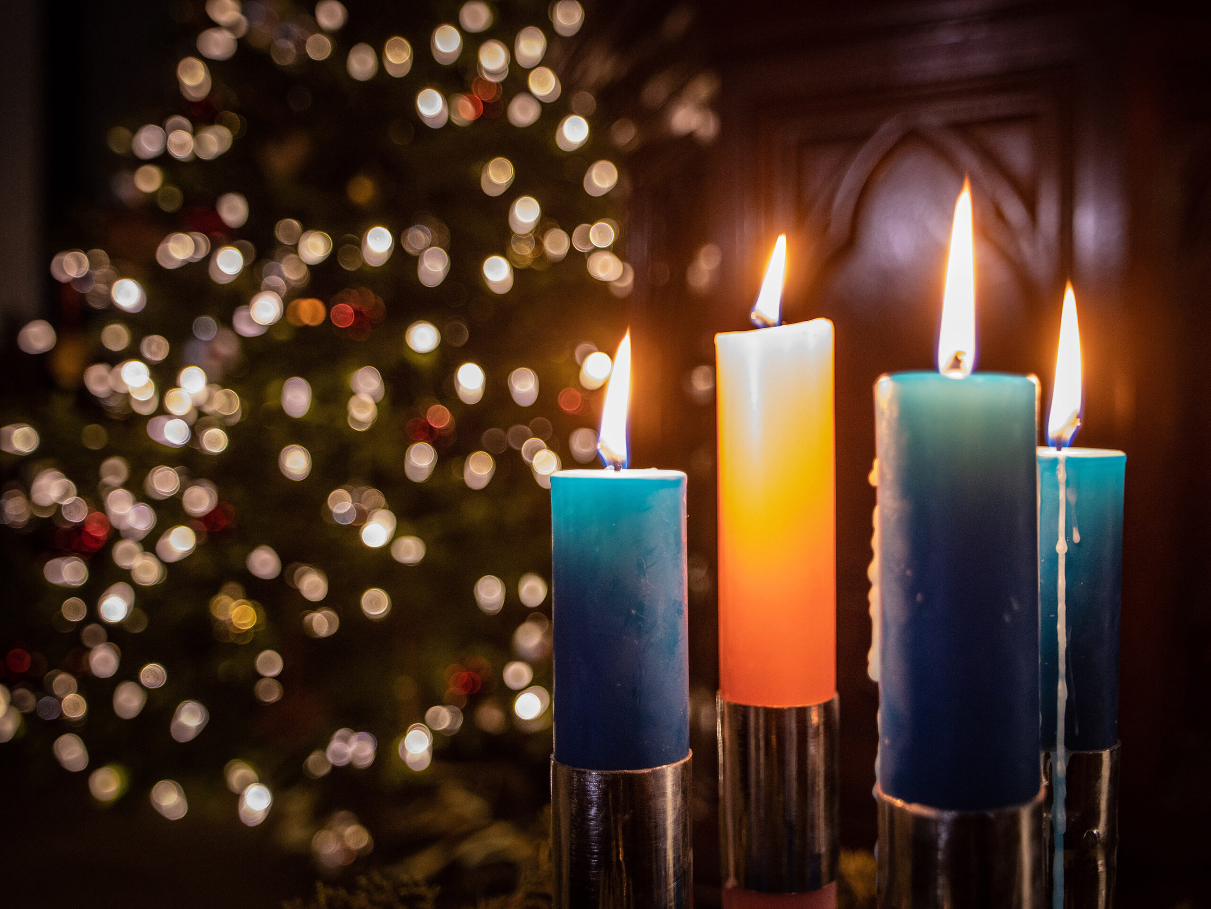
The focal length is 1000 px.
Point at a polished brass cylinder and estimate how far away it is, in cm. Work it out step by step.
Location: (777, 797)
Edges: (777, 707), (780, 891)
Size in the image = sqrt((780 - 777)^2 + (891 - 707)^2) = 184 px
Physical size: about 6.8 cm
Depth = focal length * physical size / size in the image = 1000 * 6.8 / 184 = 37.0 cm
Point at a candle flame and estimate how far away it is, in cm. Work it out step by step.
Location: (959, 296)
Edges: (954, 376), (967, 180)
Size in the image = sqrt((967 - 954)^2 + (376 - 180)^2) = 196 px
Physical size: about 6.2 cm
Depth = focal length * physical size / size in the image = 1000 * 6.2 / 196 = 31.6 cm
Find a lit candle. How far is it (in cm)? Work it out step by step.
Location: (957, 569)
Edges: (957, 806), (967, 186)
Size in the image = sqrt((967 - 957)^2 + (806 - 186)^2) = 620 px
Physical size: about 17.2 cm
Depth = focal length * physical size / size in the image = 1000 * 17.2 / 620 = 27.7 cm
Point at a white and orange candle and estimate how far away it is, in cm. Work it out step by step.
Location: (776, 506)
Edges: (780, 236), (780, 705)
Size in the image = 705 - 236 = 469 px
Physical size: about 17.0 cm
Depth = focal length * physical size / size in the image = 1000 * 17.0 / 469 = 36.2 cm
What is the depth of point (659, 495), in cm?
32.6
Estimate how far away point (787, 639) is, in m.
0.36
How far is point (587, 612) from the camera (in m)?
0.33
